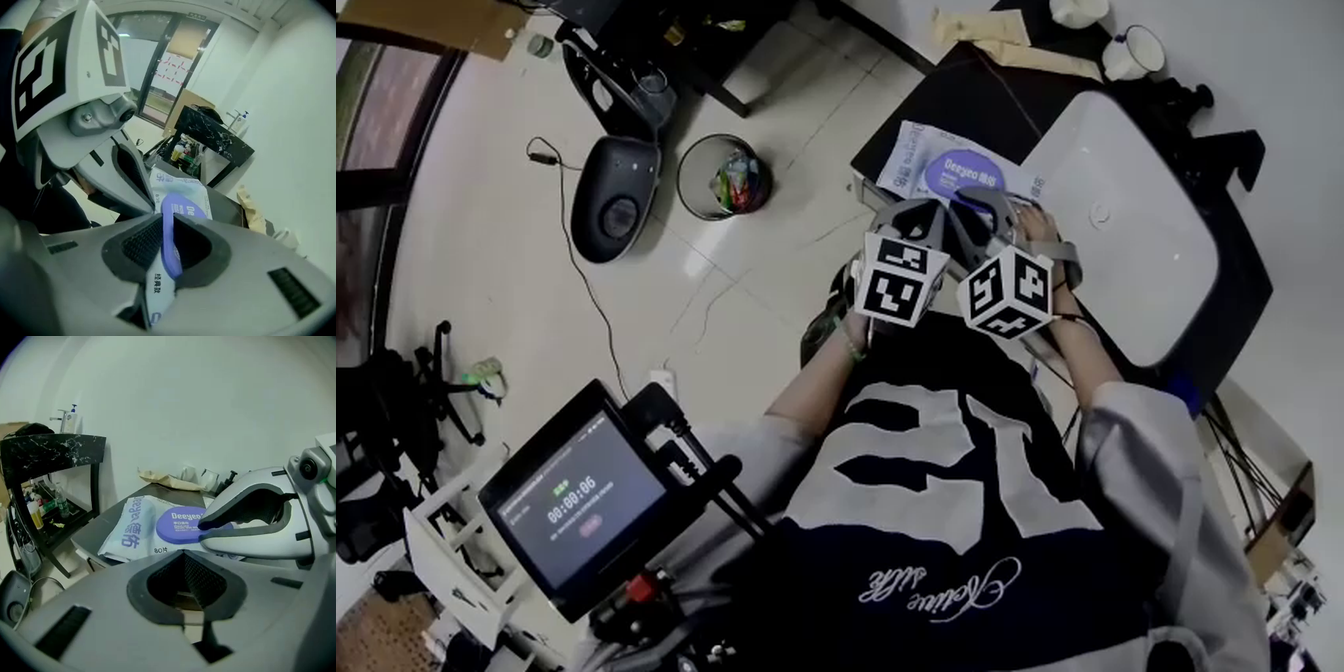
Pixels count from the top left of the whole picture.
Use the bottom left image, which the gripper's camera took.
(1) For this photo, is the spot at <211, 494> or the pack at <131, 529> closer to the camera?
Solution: the pack at <131, 529>
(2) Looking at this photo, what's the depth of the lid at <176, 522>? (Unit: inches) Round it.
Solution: about 5 inches
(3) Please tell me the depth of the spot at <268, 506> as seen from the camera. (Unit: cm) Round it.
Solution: about 8 centimetres
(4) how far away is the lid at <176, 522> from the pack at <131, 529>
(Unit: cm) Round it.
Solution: about 6 centimetres
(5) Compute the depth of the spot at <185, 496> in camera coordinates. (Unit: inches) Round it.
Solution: about 12 inches
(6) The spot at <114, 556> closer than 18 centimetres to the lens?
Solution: yes
